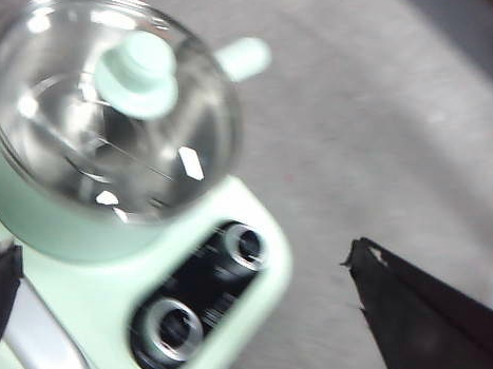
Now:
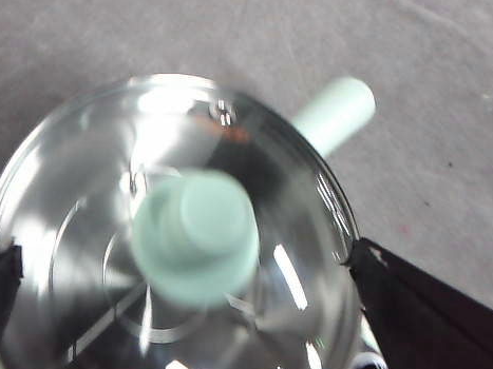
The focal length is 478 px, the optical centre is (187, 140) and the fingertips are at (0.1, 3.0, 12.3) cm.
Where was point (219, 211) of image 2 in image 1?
[155, 55]
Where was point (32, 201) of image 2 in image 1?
[20, 58]
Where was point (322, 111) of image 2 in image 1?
[229, 54]
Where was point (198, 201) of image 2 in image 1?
[142, 47]
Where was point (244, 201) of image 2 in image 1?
[170, 56]
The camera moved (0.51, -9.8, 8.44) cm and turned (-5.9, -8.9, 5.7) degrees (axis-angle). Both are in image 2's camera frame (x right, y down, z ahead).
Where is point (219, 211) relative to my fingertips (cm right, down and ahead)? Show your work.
Same point in image 1: (155, 55)
Lens distortion: small
Without the rotation = (155, 55) rotated by (5.9, 8.9, -5.7) degrees = (218, 3)
Parallax in y = 3 - 211 = -208 px
Pixels from centre = 3 - 140 = -137 px
Depth = (focal length * move down - pixels from centre * move ahead) / parallax = (478 * (-9.8) - (-137) * 8.44) / (-208) = (-4684.4 - (-1156.28)) / (-208) = -3528.12 / (-208) = 17.0 cm
Right of the camera = (x - centre x) * depth / focal length = (219 - 187) * 17.0 / 478 = 1.1 cm
Down from the camera = (y - centre y) * depth / focal length = (211 - 140) * 17.0 / 478 = 2.5 cm
From the fingertips = (right, down, depth) - fingertips = (1.1, 2.5, 17.0) - (0.1, 3.0, 12.3) = (1.0, -0.5, 4.7) cm
Between the fingers? no
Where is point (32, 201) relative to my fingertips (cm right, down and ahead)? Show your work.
Same point in image 1: (20, 58)
Lens distortion: small
Without the rotation = (20, 58) rotated by (5.9, 8.9, -5.7) degrees = (88, 24)
Parallax in y = 24 - 201 = -177 px
Pixels from centre = 24 - 140 = -116 px
Depth = (focal length * move down - pixels from centre * move ahead) / parallax = (478 * (-9.8) - (-116) * 8.44) / (-177) = (-4684.4 - (-979.04)) / (-177) = -3705.36 / (-177) = 20.9 cm
Right of the camera = (x - centre x) * depth / focal length = (32 - 187) * 20.9 / 478 = -6.8 cm
Down from the camera = (y - centre y) * depth / focal length = (201 - 140) * 20.9 / 478 = 2.7 cm
From the fingertips = (right, down, depth) - fingertips = (-6.8, 2.7, 20.9) - (0.1, 3.0, 12.3) = (-6.9, -0.3, 8.6) cm
Between the fingers? no
